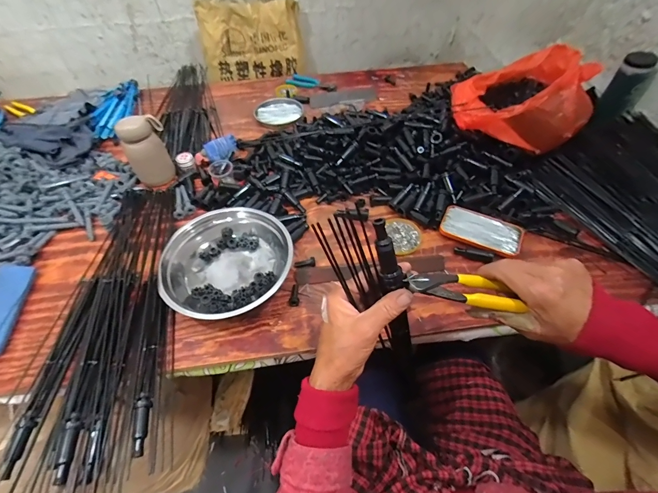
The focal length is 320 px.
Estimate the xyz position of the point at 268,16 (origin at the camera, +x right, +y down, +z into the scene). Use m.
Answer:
(-0.264, -1.001, 1.408)

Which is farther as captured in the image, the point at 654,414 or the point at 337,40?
the point at 337,40

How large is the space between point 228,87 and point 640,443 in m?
1.346

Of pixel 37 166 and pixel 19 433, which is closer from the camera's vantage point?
pixel 19 433

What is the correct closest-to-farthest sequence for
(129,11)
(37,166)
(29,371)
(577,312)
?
(577,312), (29,371), (37,166), (129,11)

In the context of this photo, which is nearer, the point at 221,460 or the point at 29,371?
the point at 29,371

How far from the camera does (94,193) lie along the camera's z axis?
705mm

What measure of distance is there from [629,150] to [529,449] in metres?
0.639

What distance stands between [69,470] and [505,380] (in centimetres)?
128.3

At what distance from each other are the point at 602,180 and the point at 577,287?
513mm

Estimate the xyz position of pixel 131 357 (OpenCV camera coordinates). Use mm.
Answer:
(-304, 172, 499)

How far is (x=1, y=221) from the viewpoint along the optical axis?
643 mm

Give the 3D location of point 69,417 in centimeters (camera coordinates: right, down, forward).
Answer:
(-34.0, 22.4, 42.5)

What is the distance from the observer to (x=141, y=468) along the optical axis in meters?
0.926

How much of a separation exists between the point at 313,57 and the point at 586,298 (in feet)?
6.100

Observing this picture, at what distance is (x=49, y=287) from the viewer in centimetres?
58.8

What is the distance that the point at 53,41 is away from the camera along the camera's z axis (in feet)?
5.240

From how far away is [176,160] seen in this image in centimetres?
75.6

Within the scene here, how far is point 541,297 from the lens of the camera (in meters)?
0.313

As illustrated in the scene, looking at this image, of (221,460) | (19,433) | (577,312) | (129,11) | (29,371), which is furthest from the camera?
(129,11)

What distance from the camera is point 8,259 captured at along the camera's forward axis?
611mm

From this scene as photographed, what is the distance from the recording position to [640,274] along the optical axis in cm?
57.5

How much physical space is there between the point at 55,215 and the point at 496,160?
93.6cm
